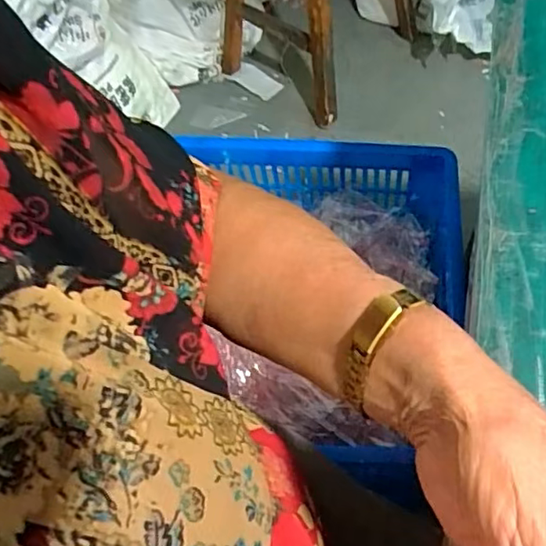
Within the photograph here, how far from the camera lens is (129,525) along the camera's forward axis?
21.9 centimetres

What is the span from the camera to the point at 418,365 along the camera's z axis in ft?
0.719

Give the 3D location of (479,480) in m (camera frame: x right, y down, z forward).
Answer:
(0.068, 0.068, 0.180)

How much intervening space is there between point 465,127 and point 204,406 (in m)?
1.202

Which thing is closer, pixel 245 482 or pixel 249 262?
pixel 245 482

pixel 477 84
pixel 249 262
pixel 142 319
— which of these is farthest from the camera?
pixel 477 84

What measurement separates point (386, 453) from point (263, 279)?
0.390 metres

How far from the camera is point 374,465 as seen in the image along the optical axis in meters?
0.616

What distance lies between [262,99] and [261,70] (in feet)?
0.269

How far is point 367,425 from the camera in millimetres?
717

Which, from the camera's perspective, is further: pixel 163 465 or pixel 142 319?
pixel 142 319

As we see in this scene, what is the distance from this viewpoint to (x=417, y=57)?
1414mm

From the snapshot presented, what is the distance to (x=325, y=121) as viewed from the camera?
1.339 metres

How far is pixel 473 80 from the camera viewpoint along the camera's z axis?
131.2cm

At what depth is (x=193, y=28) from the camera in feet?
4.526

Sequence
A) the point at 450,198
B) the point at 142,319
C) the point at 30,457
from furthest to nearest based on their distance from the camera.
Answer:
the point at 450,198, the point at 142,319, the point at 30,457

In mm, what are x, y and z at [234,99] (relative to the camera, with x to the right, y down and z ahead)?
(-85, -412, 1405)

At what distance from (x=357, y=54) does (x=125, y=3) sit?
56.6cm

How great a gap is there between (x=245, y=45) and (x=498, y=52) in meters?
1.207

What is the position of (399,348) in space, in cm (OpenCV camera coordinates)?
(5.2, 3.1, 22.9)

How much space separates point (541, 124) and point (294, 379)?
494 millimetres

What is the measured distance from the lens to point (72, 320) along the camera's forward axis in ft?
0.736

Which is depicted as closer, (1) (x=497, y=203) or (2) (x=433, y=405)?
(2) (x=433, y=405)
